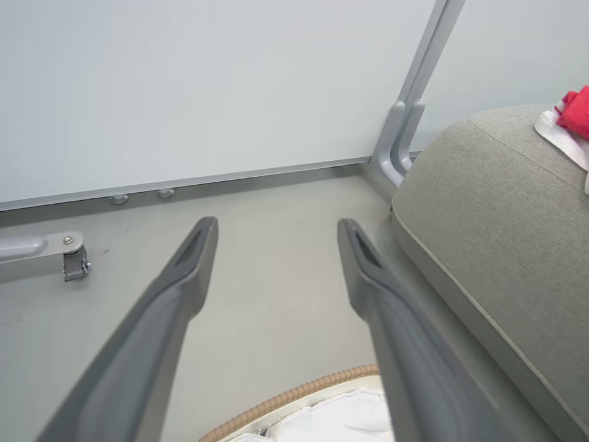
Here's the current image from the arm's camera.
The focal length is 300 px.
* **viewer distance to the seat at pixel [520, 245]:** 0.42 metres.
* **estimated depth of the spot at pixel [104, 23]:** 0.38 metres.
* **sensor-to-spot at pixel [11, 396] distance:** 0.37 metres.
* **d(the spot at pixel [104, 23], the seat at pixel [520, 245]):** 0.65 metres.
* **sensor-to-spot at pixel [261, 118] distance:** 0.61 metres.
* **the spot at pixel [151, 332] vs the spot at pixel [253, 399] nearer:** The spot at pixel [151, 332].
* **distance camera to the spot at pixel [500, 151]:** 0.45 metres.
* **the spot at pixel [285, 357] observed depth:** 0.49 metres.
